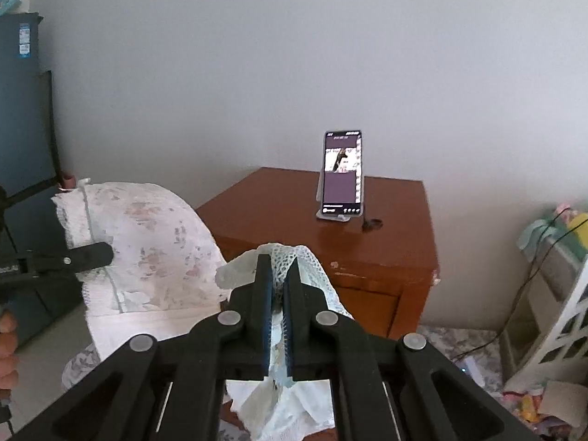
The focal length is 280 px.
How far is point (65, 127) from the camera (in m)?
1.289
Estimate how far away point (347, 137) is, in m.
0.519
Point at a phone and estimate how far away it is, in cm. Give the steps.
Pixel: (343, 146)
Endpoints: (341, 131), (341, 215)
Apparent size = 215 - 131 = 84 px
True size ≈ 16.0 cm
Depth = focal length * true size / apparent size = 280 * 16.0 / 84 = 53.3 cm
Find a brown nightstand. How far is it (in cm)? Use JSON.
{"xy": [382, 273], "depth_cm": 38.1}
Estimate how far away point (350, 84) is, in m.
0.678
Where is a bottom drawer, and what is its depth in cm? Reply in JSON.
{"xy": [374, 310], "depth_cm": 43.2}
